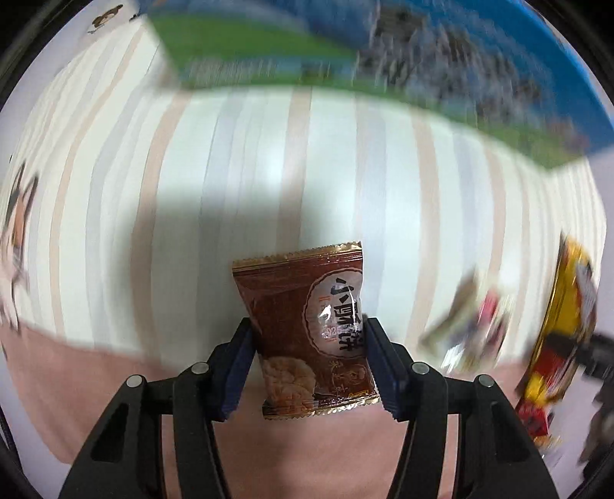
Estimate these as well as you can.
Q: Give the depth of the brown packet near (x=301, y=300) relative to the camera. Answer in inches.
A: Its depth is about 4.0 inches.
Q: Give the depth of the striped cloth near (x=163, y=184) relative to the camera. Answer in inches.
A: Its depth is about 4.3 inches.
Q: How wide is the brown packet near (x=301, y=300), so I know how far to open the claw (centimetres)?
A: Something like 4.9 centimetres.
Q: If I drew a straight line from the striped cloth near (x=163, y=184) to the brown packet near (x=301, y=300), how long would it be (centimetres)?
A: Looks like 10.0 centimetres.
